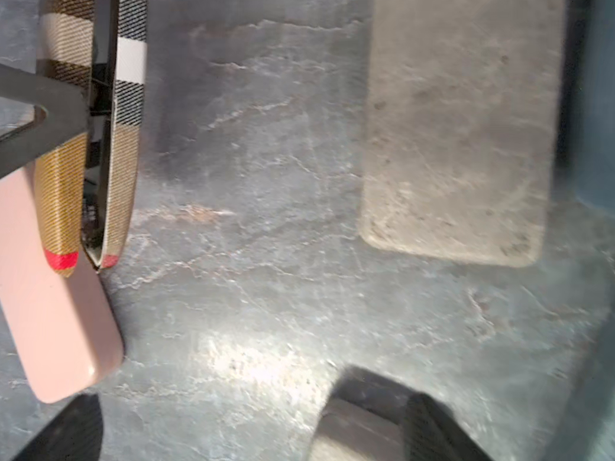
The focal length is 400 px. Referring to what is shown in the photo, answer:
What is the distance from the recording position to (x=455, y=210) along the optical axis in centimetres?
16.7

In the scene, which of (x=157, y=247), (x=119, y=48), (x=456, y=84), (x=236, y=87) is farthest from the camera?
(x=157, y=247)

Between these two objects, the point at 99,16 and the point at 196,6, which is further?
the point at 196,6

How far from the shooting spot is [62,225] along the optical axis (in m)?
0.144

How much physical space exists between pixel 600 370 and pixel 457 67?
0.125m

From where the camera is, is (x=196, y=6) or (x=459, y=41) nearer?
(x=459, y=41)

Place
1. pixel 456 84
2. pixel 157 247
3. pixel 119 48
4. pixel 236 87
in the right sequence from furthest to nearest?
pixel 157 247, pixel 236 87, pixel 456 84, pixel 119 48

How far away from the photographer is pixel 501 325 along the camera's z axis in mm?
200

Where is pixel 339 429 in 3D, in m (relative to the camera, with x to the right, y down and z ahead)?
(0.013, 0.087, 0.202)

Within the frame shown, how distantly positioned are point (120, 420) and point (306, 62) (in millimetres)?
258

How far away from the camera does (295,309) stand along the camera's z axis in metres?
0.228

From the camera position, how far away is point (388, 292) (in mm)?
212

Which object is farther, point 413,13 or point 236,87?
point 236,87

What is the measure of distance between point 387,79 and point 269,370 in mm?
161

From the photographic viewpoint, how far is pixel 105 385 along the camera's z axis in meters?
0.278

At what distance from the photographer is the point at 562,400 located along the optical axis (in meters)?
0.199

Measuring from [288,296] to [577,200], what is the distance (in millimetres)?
138

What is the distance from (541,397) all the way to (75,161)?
0.219 metres

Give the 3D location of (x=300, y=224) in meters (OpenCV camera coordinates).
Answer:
(-0.005, -0.004, 0.221)

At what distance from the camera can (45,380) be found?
0.831 ft

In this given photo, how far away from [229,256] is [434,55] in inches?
5.70

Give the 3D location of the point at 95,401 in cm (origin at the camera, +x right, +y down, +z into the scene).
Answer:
(-5.2, 3.9, 9.4)

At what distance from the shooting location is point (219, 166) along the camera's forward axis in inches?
9.07
